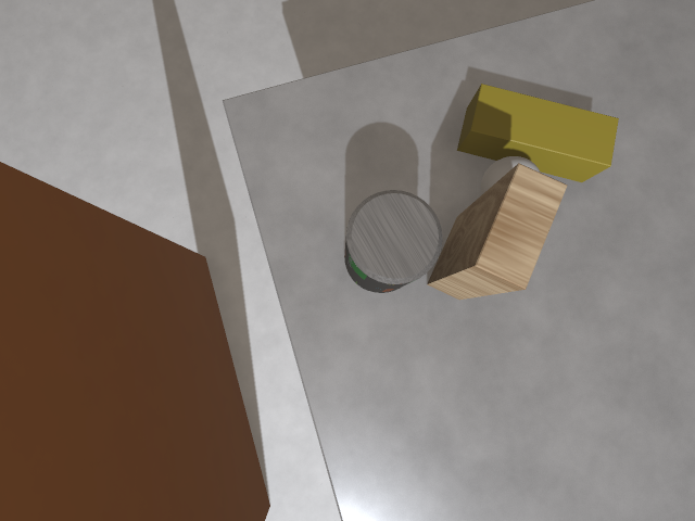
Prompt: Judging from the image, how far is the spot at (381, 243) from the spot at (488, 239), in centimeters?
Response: 7.6

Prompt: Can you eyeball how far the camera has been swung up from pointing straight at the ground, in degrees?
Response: 9

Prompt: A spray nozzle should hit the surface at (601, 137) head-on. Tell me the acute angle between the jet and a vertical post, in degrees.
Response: 0

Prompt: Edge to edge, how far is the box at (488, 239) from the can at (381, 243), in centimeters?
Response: 1.8

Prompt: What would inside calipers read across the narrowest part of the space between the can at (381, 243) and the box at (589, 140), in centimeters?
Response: 10.8

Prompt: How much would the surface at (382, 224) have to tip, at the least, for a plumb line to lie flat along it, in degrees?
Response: 90

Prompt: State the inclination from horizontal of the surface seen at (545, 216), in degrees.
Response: 0

